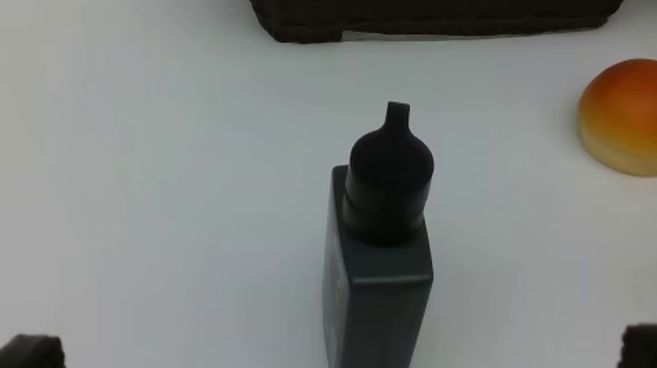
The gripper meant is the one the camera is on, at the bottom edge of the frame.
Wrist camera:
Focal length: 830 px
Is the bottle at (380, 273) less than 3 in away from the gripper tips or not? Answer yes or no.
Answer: no
